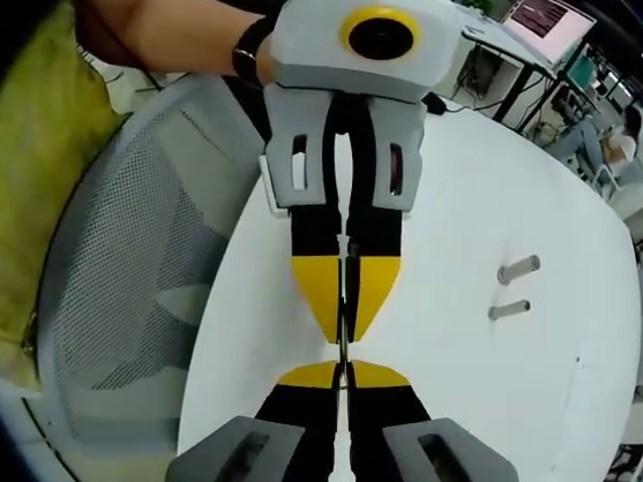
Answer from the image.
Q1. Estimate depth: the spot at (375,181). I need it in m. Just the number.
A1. 0.109

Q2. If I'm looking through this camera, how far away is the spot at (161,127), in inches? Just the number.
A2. 7.2

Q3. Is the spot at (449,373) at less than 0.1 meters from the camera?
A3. no

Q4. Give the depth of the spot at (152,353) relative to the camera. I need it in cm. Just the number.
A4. 20.8

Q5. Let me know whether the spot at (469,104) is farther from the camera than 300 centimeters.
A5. no

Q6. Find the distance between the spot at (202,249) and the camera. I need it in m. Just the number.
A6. 0.278

